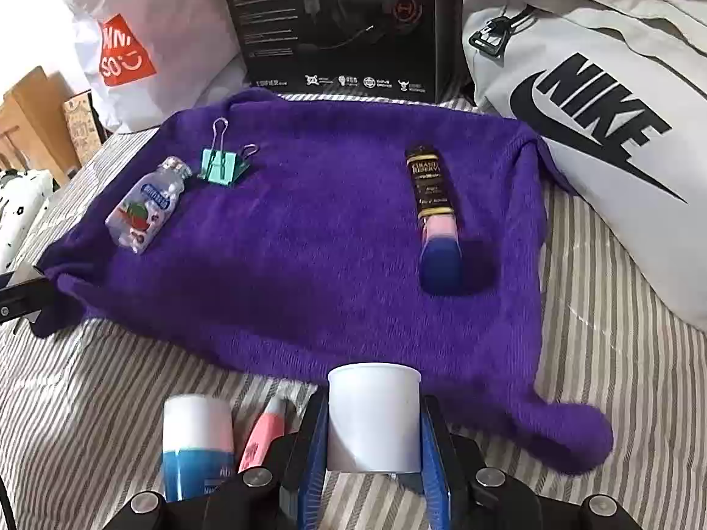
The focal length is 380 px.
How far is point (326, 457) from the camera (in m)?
0.10
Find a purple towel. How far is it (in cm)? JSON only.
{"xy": [317, 238], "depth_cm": 23.4}
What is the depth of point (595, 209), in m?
0.22
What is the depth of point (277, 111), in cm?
27.7
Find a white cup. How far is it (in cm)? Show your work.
Position in the image: (374, 418)
Edges: (374, 473), (375, 363)
Size in the image = sqrt((375 - 374)^2 + (473 - 363)^2) = 110 px
Real size: about 3.2 cm
Distance = focal length * real size / size in the image = 380 * 3.2 / 110 = 11.1 cm
